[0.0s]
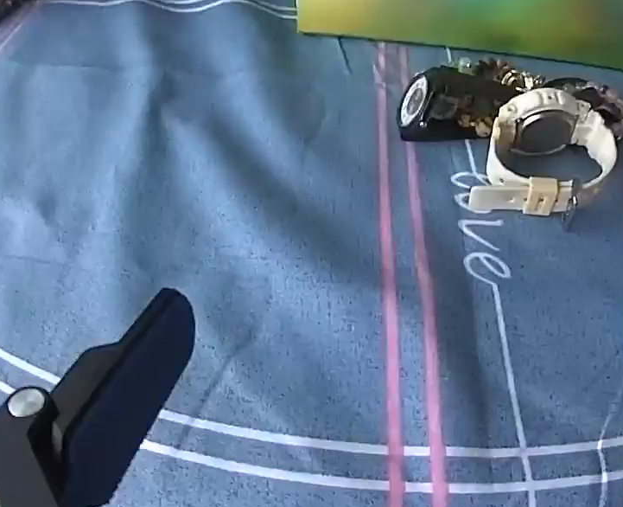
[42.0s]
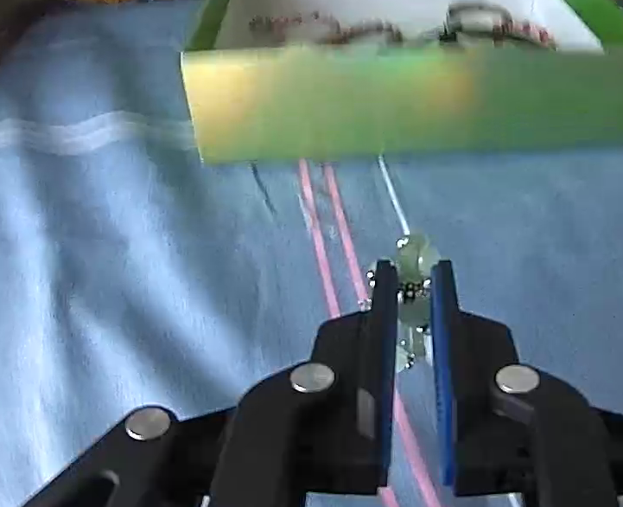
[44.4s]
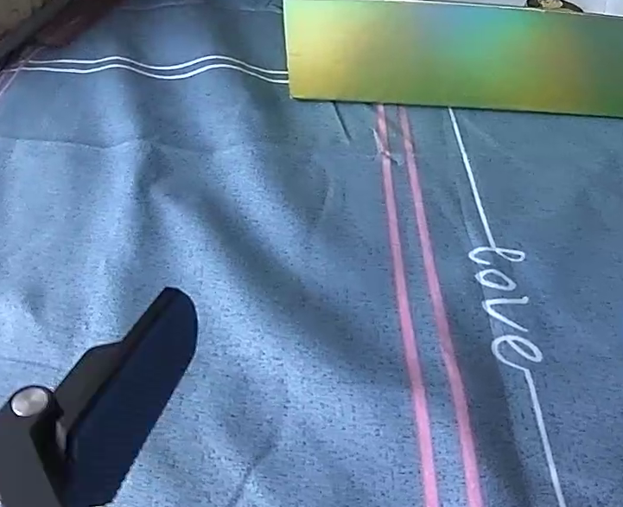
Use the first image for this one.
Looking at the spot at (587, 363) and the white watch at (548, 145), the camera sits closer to the spot at (587, 363).
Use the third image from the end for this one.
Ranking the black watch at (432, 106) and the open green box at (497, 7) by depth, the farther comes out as the open green box.
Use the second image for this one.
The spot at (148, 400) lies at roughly 0.216 m from the camera.
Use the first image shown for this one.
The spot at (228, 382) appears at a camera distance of 0.196 m.
